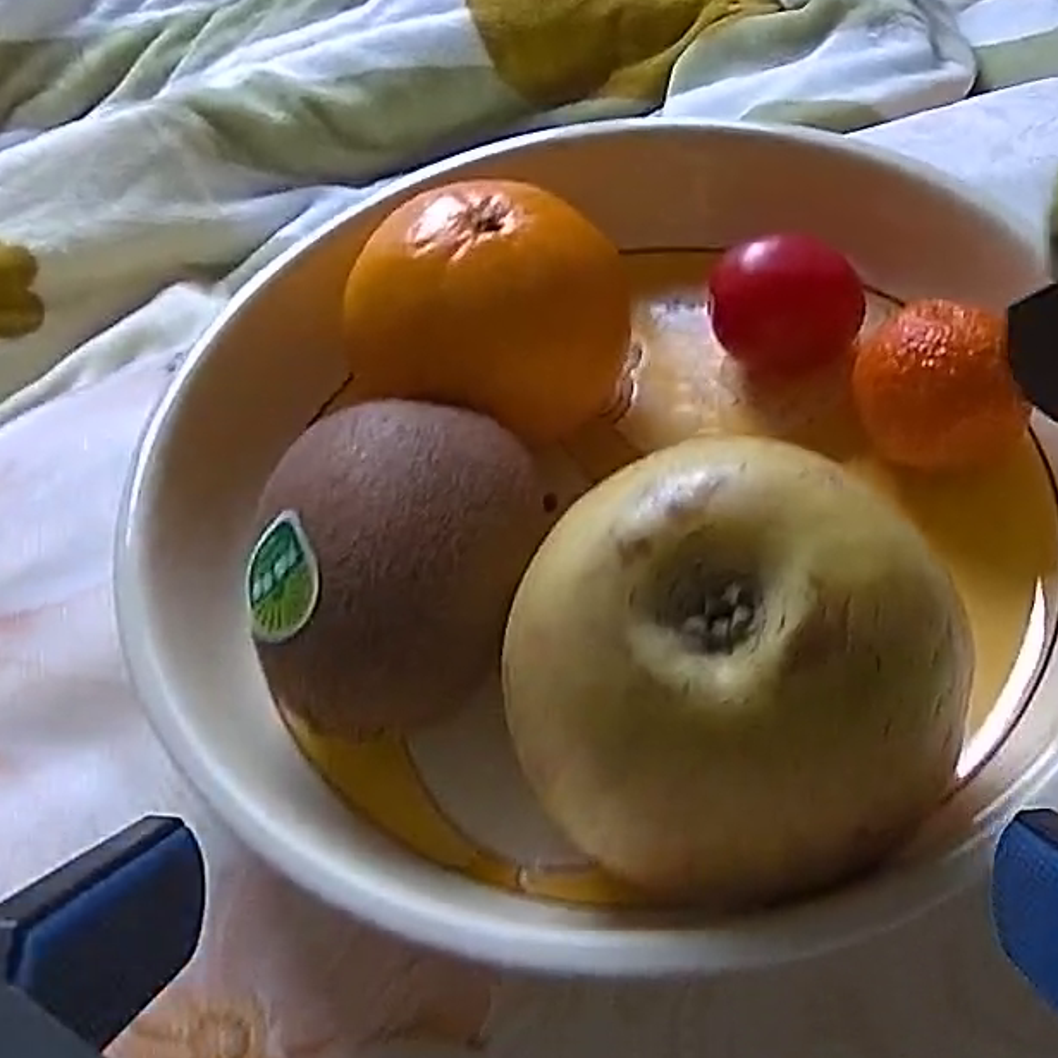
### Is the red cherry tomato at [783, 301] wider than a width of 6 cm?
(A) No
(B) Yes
(A)

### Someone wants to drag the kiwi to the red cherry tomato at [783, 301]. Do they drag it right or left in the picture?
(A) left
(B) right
(B)

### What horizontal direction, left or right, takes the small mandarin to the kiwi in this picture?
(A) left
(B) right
(A)

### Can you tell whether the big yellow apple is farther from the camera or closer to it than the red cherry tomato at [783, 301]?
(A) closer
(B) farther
(A)

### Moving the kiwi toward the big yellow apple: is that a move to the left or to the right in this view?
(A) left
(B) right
(B)

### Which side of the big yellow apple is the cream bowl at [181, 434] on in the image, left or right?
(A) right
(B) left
(B)

